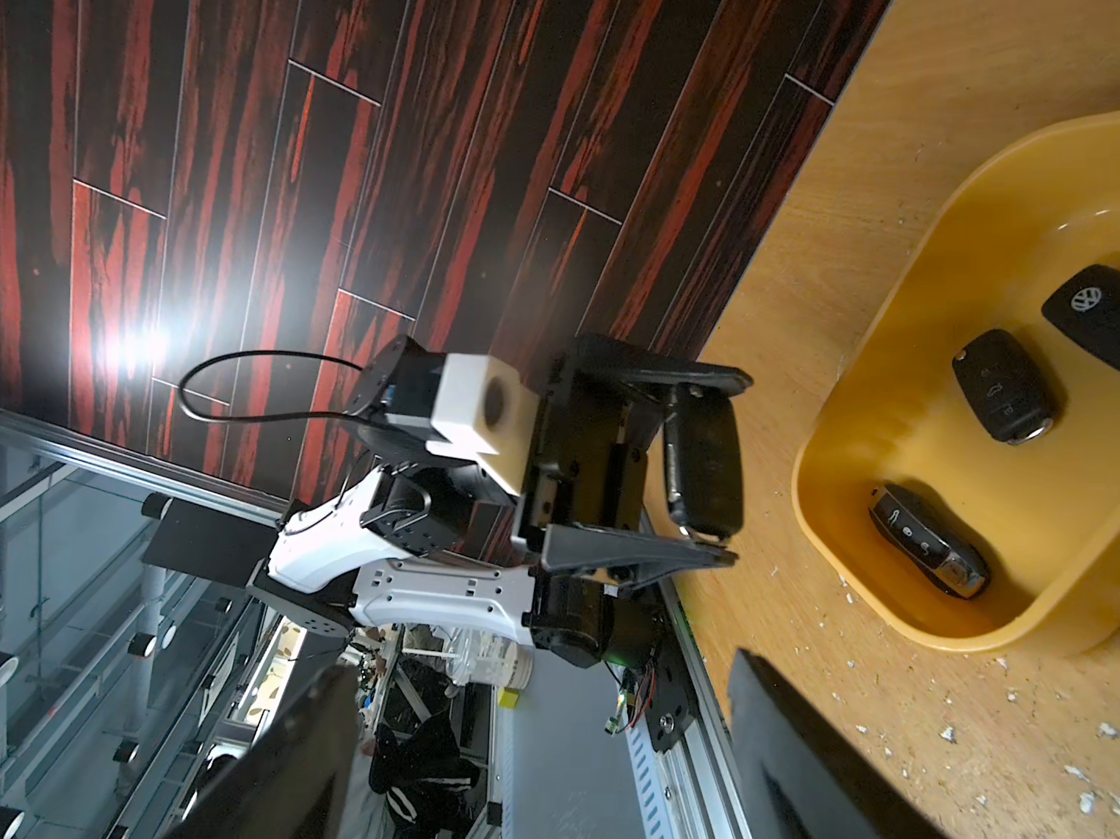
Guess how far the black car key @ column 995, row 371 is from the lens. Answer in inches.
11.2 in
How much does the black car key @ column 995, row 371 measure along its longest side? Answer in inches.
2.5 in
